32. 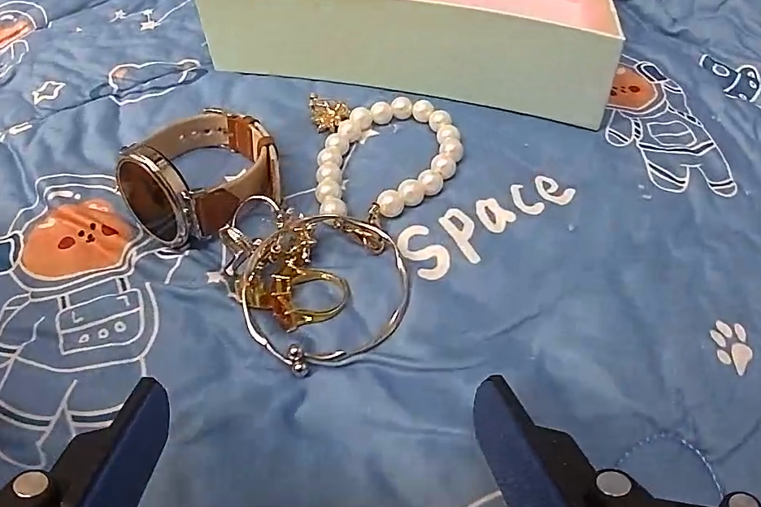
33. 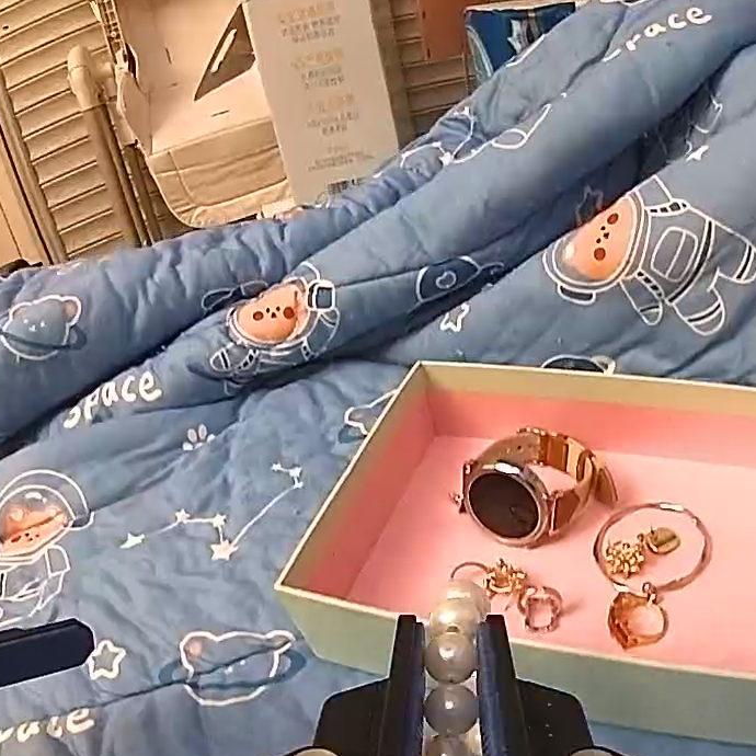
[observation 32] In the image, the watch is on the left.
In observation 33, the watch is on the right.
